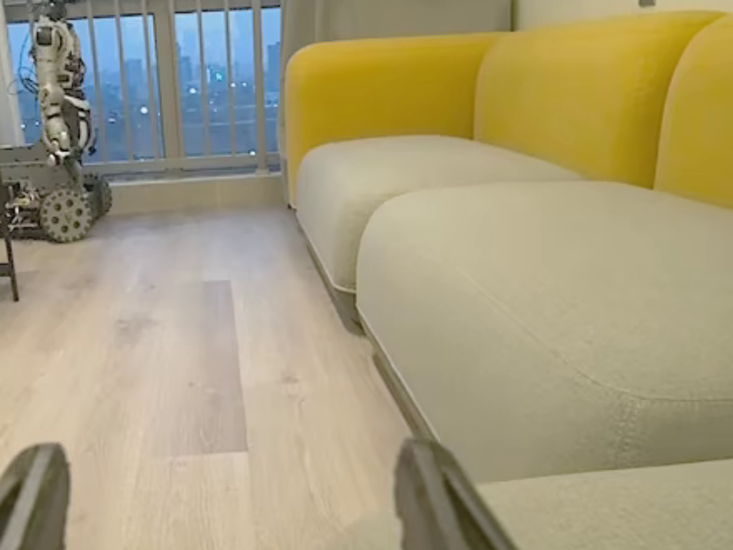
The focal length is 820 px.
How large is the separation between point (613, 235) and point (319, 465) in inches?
21.90

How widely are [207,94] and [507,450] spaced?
3359 millimetres

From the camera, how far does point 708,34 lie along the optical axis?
1.742m

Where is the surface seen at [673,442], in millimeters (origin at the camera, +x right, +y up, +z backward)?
(250, -141, -734)

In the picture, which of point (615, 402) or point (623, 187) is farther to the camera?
point (623, 187)

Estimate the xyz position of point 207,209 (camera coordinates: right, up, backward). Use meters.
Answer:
(-0.709, 0.289, -3.704)

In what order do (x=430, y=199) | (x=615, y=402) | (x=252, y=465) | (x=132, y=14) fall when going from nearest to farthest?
(x=615, y=402)
(x=252, y=465)
(x=430, y=199)
(x=132, y=14)

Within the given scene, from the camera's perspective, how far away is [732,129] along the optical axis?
1.590 meters

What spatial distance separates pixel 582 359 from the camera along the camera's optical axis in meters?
0.828

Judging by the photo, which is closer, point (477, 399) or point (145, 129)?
point (477, 399)

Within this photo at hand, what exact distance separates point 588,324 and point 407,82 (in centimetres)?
216.2

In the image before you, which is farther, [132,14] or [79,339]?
[132,14]

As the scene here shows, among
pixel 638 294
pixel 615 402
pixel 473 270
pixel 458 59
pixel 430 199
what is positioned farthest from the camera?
pixel 458 59

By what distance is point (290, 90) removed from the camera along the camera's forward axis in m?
3.018

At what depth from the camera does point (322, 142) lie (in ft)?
9.756

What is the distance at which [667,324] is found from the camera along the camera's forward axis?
0.867 m

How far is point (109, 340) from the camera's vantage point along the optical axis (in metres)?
1.957

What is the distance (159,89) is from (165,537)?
3.117 m

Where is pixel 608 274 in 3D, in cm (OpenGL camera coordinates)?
(27.8, -0.3, -103.9)

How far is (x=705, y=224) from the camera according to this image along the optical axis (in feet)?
4.190

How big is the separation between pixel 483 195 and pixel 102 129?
2796 mm

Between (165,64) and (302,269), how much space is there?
69.78 inches

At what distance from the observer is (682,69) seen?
1770mm
